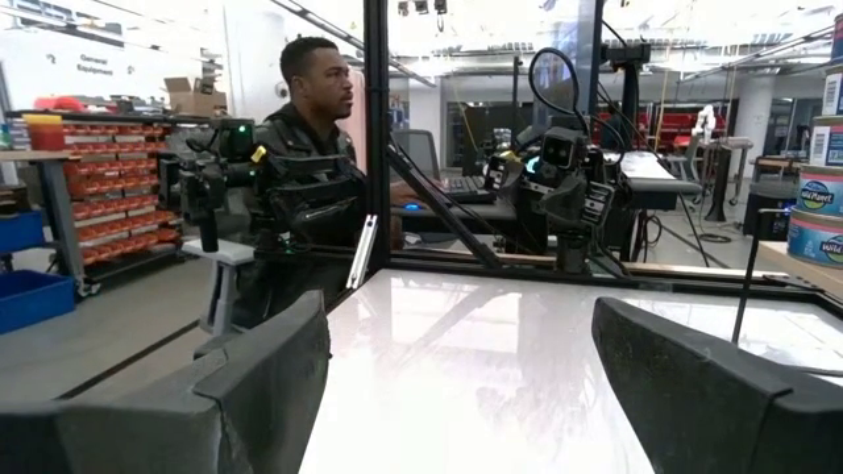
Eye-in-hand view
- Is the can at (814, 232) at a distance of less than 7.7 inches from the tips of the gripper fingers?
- Nope.
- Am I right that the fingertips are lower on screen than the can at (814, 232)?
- Yep.
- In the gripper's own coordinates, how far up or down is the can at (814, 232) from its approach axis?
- Down 2.8 inches.
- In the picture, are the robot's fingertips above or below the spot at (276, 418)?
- Above.
